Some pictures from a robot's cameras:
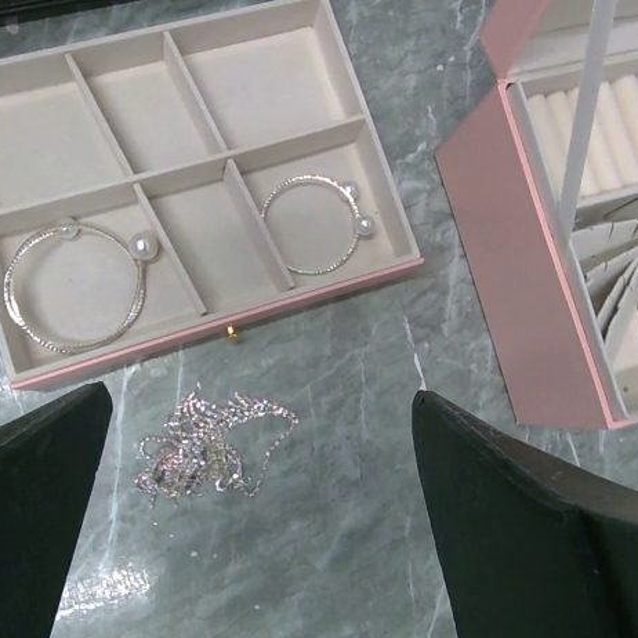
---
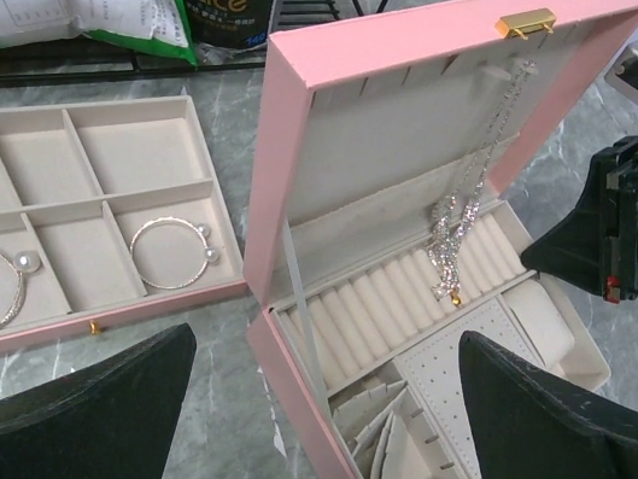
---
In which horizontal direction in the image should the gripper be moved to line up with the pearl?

left

